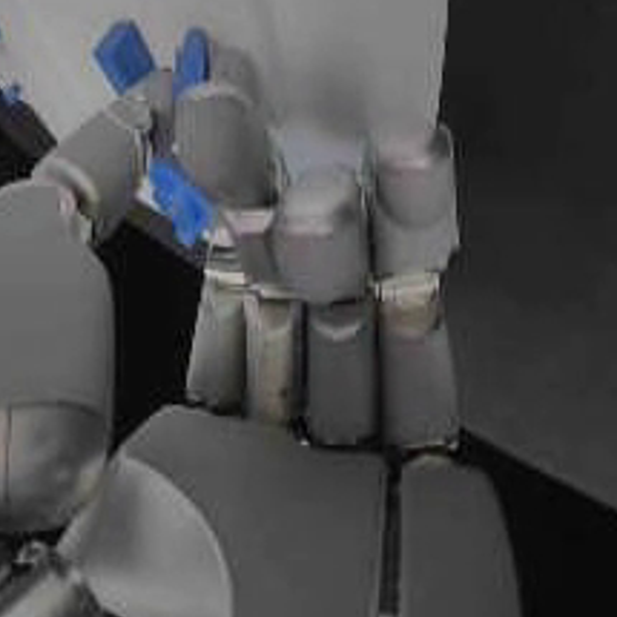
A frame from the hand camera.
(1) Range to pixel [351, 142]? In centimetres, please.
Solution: 14.0 cm
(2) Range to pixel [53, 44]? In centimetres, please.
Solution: 17.3 cm
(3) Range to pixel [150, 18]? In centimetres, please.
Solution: 11.5 cm
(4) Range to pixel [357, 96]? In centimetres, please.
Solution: 12.1 cm
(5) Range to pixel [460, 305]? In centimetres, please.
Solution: 21.1 cm
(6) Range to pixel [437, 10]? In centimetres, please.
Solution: 8.6 cm
